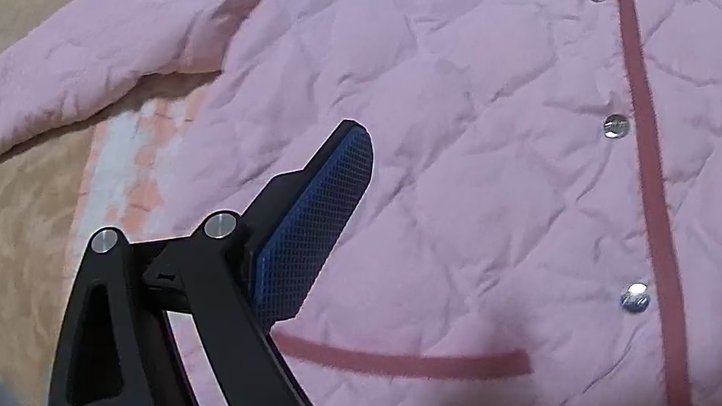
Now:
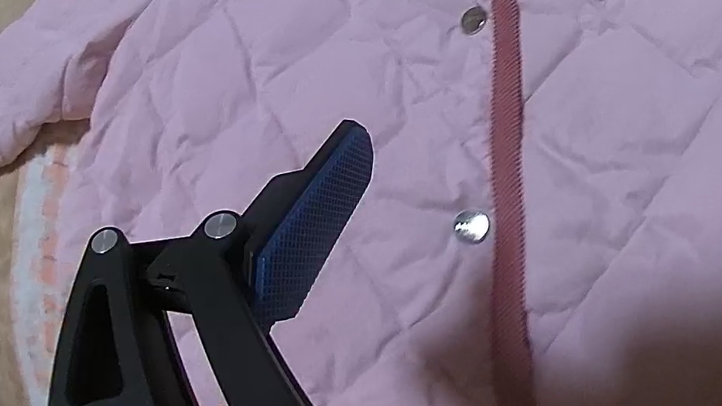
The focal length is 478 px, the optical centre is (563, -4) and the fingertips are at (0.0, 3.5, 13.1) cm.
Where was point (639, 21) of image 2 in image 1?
out of view
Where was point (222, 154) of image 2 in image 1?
[388, 88]
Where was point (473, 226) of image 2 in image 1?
[618, 125]
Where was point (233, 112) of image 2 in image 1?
[398, 55]
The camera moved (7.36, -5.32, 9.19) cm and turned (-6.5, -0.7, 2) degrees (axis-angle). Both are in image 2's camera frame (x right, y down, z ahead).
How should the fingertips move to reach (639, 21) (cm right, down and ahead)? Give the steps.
In image 1: out of view, so can't triangulate
Depth ≈ 23.5 cm
Right of the camera = (x - centre x) × depth / focal length = (639 - 563) × 23.5 / 478 = 3.7 cm
Down from the camera = (y - centre y) × depth / focal length = (21 - (-4)) × 23.5 / 478 = 1.2 cm
From the fingertips = (right, down, depth) - fingertips = (3.7, 1.2, 23.5) - (0.0, 3.5, 13.1) = (3.7, -2.3, 10.4) cm
Between the fingers? no
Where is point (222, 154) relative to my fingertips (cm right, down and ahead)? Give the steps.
In image 1: (388, 88)
Lens distortion: too large to triangulate
Depth ≈ 18.6 cm
Right of the camera ≈ -17.3 cm
Down from the camera ≈ 8.0 cm
From the fingertips = (right, down, depth) - fingertips = (-17.3, 8.0, 18.6) - (0.0, 3.5, 13.1) = (-17.3, 4.5, 5.5) cm
Between the fingers? no
